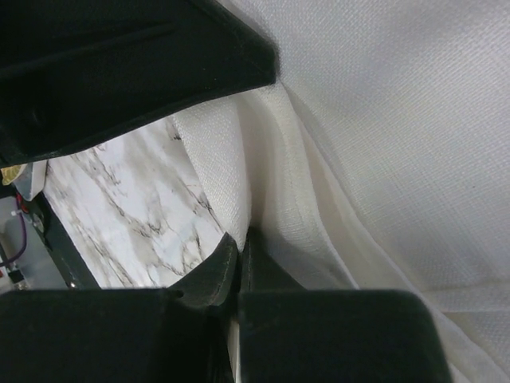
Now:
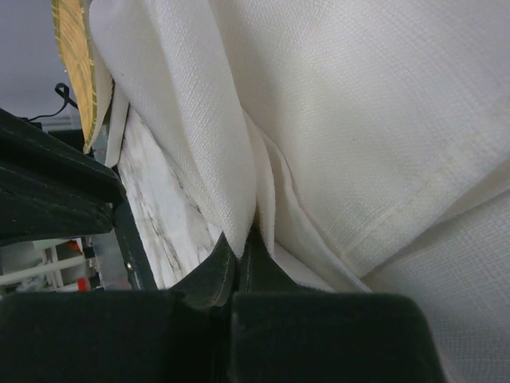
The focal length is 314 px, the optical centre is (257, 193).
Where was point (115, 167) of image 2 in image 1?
[41, 193]
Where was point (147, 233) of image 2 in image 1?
[89, 254]
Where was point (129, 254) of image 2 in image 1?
[71, 275]
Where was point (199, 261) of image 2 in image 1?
[149, 275]
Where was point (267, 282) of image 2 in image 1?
on the gripper
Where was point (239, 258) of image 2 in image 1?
on the gripper
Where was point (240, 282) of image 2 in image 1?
on the gripper
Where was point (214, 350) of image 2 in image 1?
on the gripper
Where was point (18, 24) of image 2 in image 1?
out of view
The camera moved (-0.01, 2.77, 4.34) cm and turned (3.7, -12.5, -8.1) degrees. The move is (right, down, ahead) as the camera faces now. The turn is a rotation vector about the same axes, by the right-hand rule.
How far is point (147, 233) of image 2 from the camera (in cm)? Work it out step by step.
In image 1: (89, 254)
Lens distortion: small
With the camera's turn undone = (89, 254) rotated by (-3.7, 12.5, 8.1) degrees = (160, 251)
Disparity in y = 251 − 233 = 18 px
Pixels from centre = 251 − 193 = 58 px
Depth = (focal length × move down − pixels from centre × move ahead) / disparity = (314 × 2.77 − 58 × 4.34) / 18 = (869.78 − 251.72) / 18 = 618.06 / 18 = 34.3 cm
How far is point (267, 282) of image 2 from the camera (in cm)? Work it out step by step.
In image 1: it moves with the camera, so can't triangulate
Depth ≈ 8.3 cm
